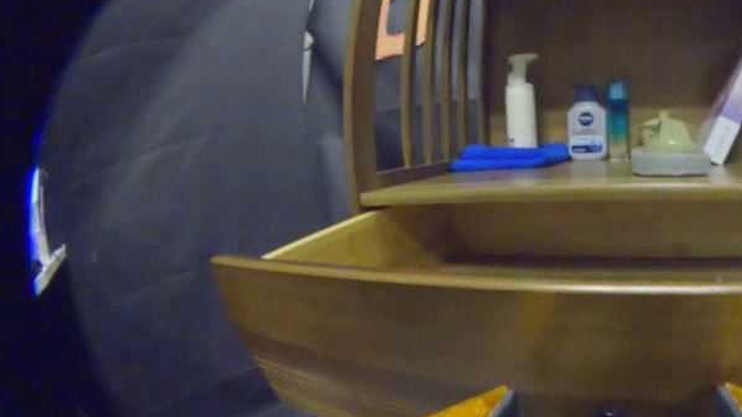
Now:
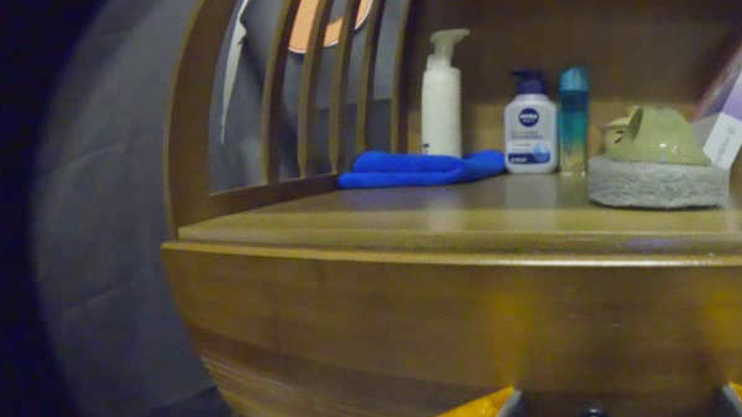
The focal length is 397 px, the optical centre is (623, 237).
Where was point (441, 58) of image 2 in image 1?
[517, 76]
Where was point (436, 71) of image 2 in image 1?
[515, 86]
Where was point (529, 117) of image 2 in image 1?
[586, 119]
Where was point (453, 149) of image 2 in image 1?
[531, 142]
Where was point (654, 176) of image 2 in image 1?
[668, 159]
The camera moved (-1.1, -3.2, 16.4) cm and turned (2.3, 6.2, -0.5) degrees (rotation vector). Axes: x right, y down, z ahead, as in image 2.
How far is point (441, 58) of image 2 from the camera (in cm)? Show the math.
Match in image 1: (517, 76)
Lens distortion: too large to triangulate
Depth ≈ 36.7 cm
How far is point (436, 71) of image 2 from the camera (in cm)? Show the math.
Match in image 1: (515, 86)
Lens distortion: too large to triangulate
Depth ≈ 36.6 cm
